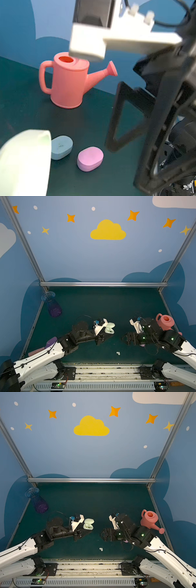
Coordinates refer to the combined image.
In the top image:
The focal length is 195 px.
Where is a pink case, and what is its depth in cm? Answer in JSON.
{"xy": [90, 158], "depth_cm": 39.9}
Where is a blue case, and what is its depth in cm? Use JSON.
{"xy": [61, 147], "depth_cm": 40.3}
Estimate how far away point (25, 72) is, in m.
0.634
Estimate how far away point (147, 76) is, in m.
0.176
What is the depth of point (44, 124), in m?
0.479
